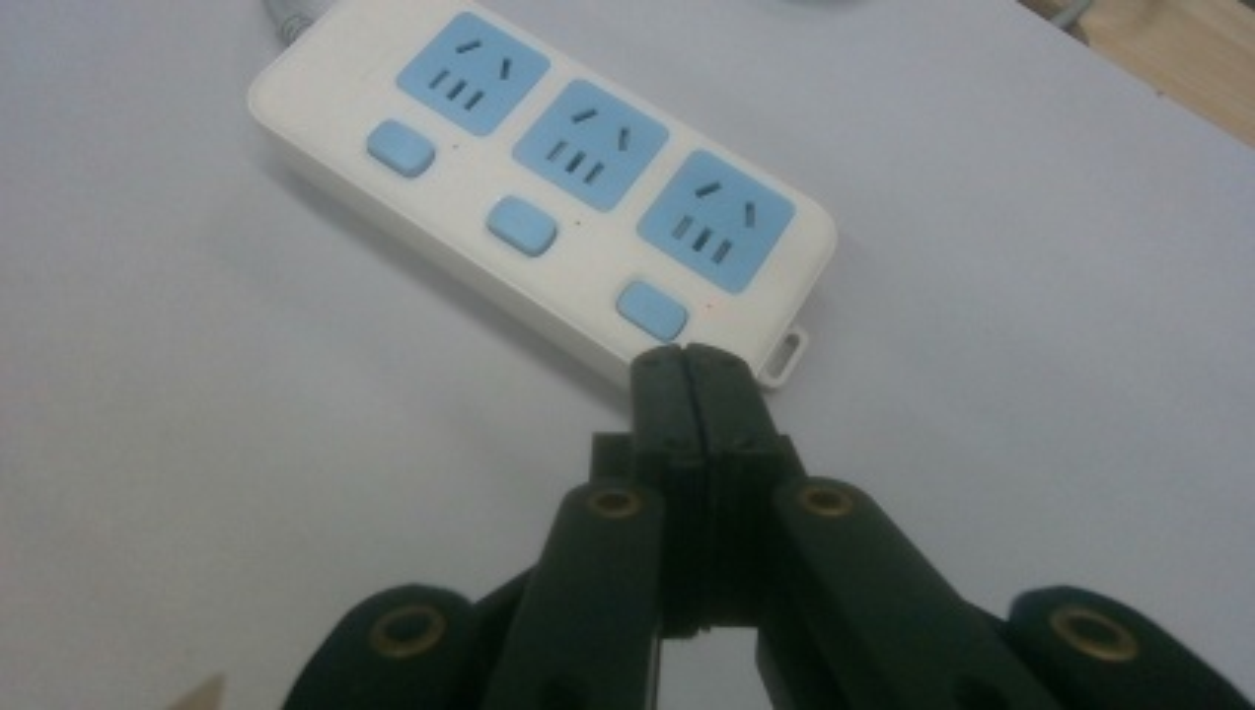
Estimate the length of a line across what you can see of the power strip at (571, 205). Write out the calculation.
Physical size ~ 17.6 cm
Edges: (297, 41), (802, 344)
Size in the image = sqrt((802 - 297)**2 + (344 - 41)**2) = 589 px
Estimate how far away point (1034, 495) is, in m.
0.191
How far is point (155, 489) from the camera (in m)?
0.177
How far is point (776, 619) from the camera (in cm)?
7.3
